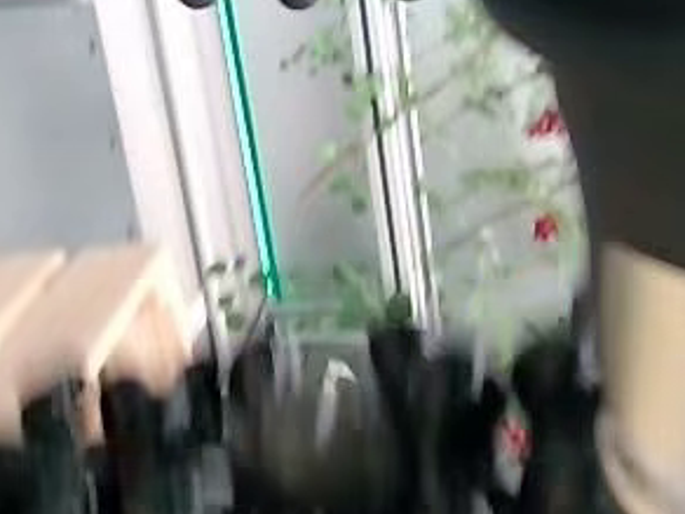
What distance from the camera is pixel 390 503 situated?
0.19 meters

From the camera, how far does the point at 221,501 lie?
19.3cm

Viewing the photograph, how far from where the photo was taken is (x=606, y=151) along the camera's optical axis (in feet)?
0.23

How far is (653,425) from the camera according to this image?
0.09m

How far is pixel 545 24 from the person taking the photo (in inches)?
2.47

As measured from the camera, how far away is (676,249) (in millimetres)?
71

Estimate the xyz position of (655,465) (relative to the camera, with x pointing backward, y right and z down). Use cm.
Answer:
(-8.8, 3.5, 2.3)

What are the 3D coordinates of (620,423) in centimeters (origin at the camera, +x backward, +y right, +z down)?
(-8.9, 3.1, 1.9)

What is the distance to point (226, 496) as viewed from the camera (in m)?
0.19

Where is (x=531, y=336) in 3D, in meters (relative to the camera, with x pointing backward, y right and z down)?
(-0.191, 0.047, 0.020)

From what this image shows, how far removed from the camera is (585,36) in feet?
0.20

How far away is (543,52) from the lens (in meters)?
0.07
